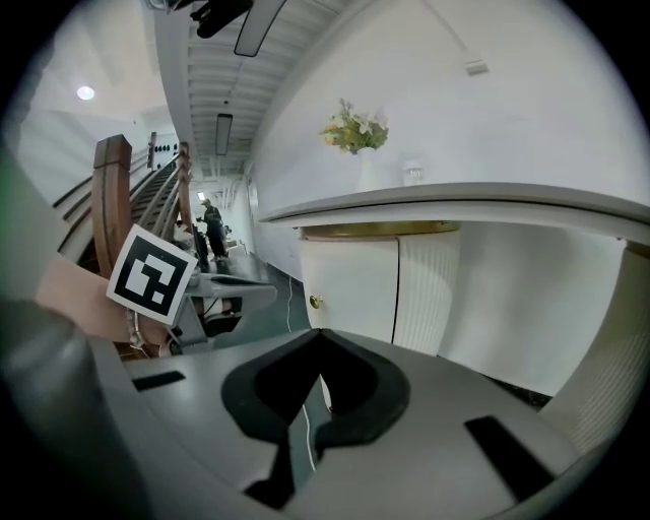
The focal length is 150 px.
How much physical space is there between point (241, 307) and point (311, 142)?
4.360ft

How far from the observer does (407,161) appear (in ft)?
1.285

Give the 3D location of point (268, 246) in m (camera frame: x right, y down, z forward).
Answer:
(-0.918, -0.175, 2.498)

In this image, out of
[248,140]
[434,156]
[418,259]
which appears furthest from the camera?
[248,140]

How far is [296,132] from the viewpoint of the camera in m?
1.208

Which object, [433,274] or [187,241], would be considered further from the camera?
[187,241]

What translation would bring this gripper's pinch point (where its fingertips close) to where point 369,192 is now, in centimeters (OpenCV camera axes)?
(4.4, -10.5, 0.9)

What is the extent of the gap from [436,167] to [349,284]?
61.2cm

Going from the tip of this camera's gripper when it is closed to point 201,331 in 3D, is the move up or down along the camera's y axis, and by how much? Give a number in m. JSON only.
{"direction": "down", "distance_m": 0.025}

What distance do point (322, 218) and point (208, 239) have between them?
449.6 cm

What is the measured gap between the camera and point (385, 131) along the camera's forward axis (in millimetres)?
380

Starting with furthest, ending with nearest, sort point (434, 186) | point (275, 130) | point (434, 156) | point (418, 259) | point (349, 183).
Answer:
point (275, 130)
point (349, 183)
point (434, 156)
point (418, 259)
point (434, 186)

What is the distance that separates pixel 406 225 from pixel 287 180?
159.7 cm

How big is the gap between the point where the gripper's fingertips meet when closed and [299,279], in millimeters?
1667

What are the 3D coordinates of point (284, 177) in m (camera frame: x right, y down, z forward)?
(-0.417, -0.872, 1.544)

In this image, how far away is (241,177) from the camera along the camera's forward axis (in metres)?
3.481

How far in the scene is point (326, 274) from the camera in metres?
0.260

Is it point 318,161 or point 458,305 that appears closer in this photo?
point 458,305

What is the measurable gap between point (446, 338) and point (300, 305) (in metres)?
1.150

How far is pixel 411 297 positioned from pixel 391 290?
4.1 centimetres

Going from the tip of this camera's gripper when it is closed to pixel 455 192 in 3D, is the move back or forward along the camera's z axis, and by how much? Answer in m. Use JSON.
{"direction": "back", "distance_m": 0.028}

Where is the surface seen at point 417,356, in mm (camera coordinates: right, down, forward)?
(50, 53, 64)

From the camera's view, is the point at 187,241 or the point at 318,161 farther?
the point at 187,241

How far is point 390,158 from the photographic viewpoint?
616 millimetres

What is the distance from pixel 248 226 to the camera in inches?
140.14

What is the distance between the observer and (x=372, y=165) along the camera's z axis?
424mm

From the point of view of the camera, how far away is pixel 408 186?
0.097 meters
